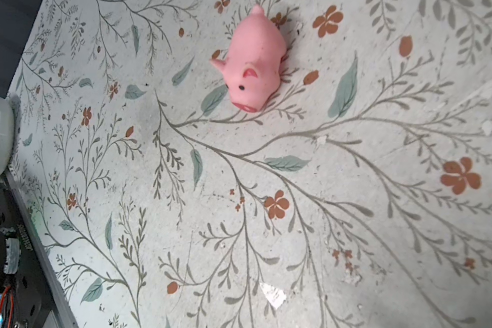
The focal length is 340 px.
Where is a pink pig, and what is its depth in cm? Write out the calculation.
Pixel: (257, 44)
Endpoints: (228, 92), (278, 31)
Size in pixels = √((278 - 228)² + (92 - 31)²) = 79 px
Real size ≈ 4.0 cm
Distance from the camera = focal length × real size / size in pixels = 340 × 4.0 / 79 = 17.2 cm
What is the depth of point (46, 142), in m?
0.369
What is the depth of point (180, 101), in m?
0.244
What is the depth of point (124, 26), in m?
0.309
